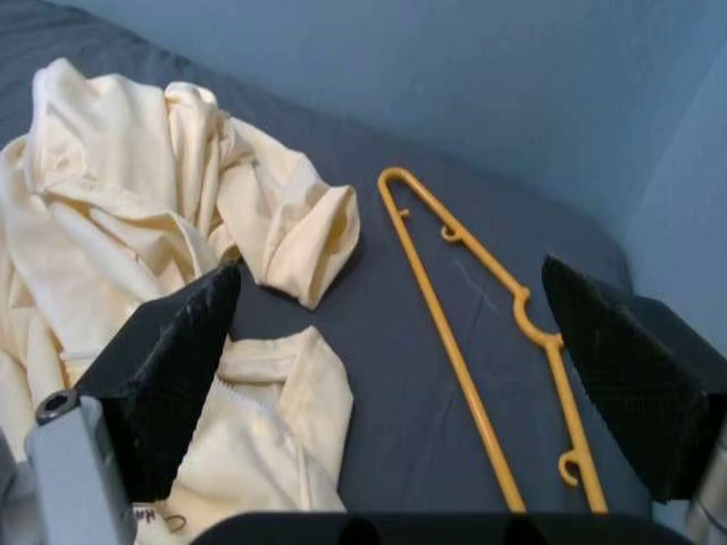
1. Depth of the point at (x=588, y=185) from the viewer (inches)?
Depth: 20.0 inches.
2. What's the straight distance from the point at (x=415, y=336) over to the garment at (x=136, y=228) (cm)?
About 26.3 centimetres apart.
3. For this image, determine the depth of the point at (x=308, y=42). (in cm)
Roughly 61.1 centimetres.
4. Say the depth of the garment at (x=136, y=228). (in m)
The depth is 0.323 metres.
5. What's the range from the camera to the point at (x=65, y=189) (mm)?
Maybe 331 millimetres.
